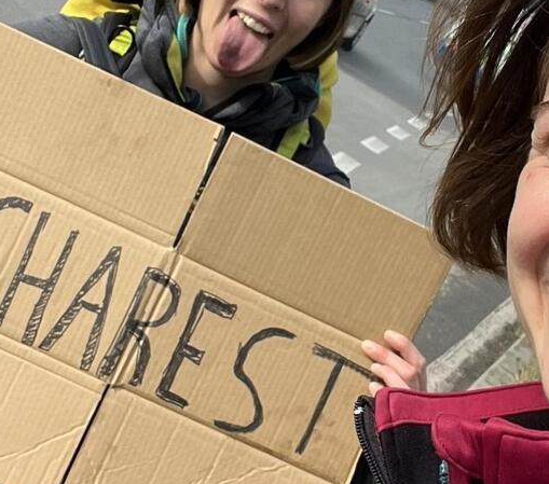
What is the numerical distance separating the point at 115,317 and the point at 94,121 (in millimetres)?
341

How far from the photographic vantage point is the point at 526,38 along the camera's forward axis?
150 centimetres

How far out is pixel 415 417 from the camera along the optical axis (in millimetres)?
1323

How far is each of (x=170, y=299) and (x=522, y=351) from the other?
474 centimetres

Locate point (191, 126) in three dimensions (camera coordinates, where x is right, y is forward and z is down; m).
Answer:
(-0.14, 1.76, -0.20)

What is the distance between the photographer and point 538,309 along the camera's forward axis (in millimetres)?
1238

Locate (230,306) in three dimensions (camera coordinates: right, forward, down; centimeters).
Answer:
(-8, 179, 11)

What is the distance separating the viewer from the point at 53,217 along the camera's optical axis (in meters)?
1.78

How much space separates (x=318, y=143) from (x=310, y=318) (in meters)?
0.54

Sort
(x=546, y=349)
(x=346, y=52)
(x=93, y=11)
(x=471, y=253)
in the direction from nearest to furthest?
(x=546, y=349) < (x=471, y=253) < (x=93, y=11) < (x=346, y=52)

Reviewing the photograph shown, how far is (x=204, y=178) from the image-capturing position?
5.83ft

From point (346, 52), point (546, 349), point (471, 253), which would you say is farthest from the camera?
point (346, 52)

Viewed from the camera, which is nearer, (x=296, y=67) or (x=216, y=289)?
(x=216, y=289)

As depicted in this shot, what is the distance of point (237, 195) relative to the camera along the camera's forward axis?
1.77 metres

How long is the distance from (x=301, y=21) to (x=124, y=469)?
0.97m

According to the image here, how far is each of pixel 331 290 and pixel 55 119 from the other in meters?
0.56

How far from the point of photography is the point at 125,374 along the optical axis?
1.79m

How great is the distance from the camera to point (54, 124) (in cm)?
177

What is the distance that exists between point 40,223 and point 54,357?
23 centimetres

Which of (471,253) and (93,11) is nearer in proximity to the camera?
(471,253)

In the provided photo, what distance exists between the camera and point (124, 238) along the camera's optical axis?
1.79 m

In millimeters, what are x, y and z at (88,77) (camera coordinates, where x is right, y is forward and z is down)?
(-316, 1759, -282)

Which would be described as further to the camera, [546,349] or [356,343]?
[356,343]
